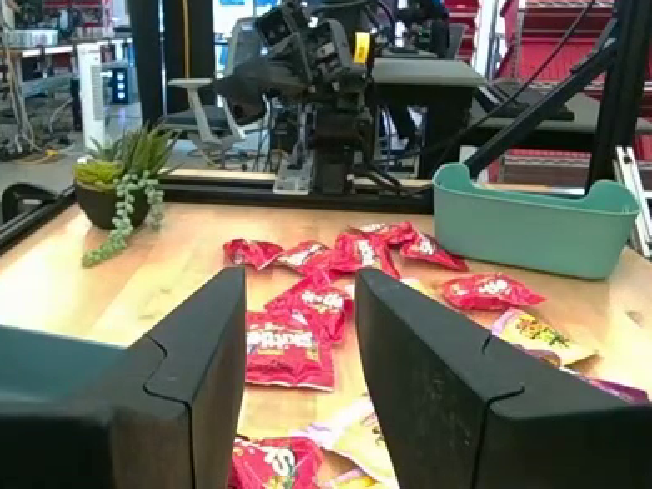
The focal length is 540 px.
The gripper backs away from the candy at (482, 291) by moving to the left.
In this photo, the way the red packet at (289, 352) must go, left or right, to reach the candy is right.
